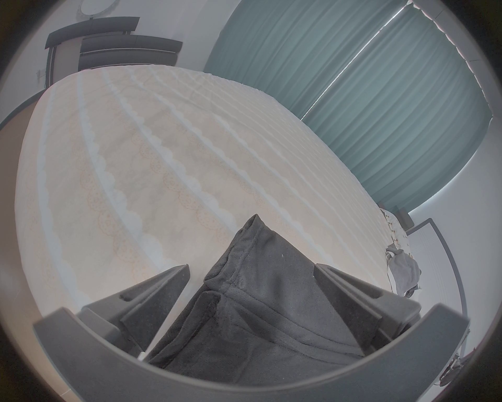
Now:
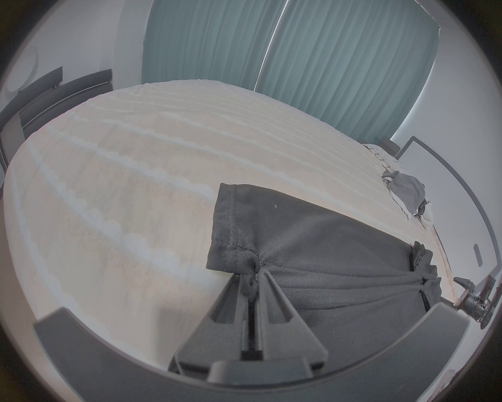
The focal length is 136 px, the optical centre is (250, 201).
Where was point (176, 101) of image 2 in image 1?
[231, 106]
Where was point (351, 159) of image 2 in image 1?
[364, 224]
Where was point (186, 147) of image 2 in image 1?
[225, 165]
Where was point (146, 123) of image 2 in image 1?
[196, 121]
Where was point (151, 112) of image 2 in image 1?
[204, 110]
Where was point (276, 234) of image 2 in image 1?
[273, 284]
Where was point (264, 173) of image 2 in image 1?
[283, 220]
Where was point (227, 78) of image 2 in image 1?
[282, 97]
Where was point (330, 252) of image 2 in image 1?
[310, 313]
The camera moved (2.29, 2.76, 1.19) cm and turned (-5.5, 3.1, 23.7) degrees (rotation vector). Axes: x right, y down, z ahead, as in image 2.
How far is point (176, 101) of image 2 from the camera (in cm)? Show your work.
In image 1: (231, 106)
Lens distortion: too large to triangulate
Depth by eye ≈ 30.5 cm
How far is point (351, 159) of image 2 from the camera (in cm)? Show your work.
In image 1: (364, 224)
Lens distortion: too large to triangulate
Depth by eye ≈ 44.2 cm
